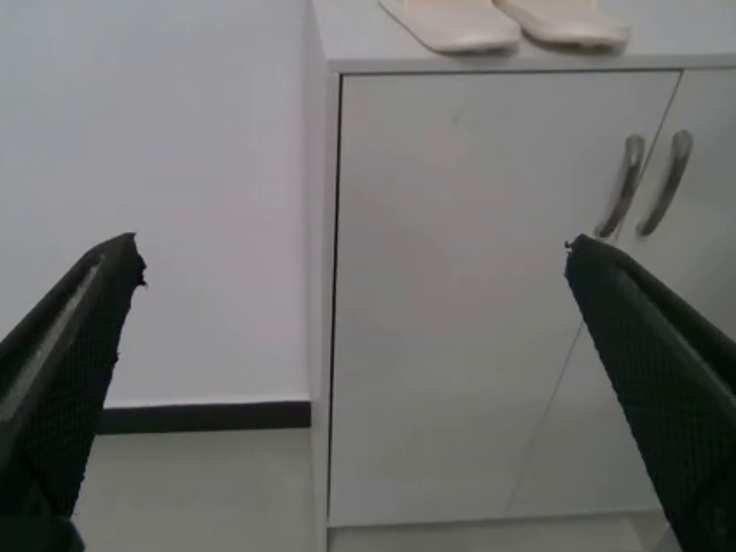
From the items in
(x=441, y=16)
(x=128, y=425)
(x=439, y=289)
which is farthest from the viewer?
(x=128, y=425)

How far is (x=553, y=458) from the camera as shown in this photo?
0.660 metres

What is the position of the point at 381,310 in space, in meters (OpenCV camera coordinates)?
(0.010, 0.028, 0.466)

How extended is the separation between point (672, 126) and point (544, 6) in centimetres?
12.1

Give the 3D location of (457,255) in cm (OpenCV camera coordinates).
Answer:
(6.7, -1.6, 44.5)

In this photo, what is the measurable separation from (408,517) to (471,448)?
158 millimetres

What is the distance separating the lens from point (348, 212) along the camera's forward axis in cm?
40.1

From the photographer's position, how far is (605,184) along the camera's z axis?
429 mm

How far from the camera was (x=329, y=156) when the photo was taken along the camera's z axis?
0.370 m

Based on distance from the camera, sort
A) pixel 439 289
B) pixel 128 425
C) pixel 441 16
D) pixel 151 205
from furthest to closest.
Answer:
pixel 128 425, pixel 151 205, pixel 439 289, pixel 441 16

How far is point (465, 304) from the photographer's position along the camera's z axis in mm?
480

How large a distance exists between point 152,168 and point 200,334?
25.0cm

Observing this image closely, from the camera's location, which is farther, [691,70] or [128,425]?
[128,425]

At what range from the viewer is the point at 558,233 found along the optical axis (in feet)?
1.471

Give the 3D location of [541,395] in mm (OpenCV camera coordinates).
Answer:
(168, 118, 577)

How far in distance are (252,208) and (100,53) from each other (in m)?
0.227

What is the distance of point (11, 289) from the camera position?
0.668 m

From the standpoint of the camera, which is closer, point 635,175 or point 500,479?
point 635,175

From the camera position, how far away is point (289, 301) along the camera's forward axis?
2.455 feet

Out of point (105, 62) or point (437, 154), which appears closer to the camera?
point (437, 154)

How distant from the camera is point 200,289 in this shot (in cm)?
71.4

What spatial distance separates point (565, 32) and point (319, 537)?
629mm

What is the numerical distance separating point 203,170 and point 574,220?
1.282 feet
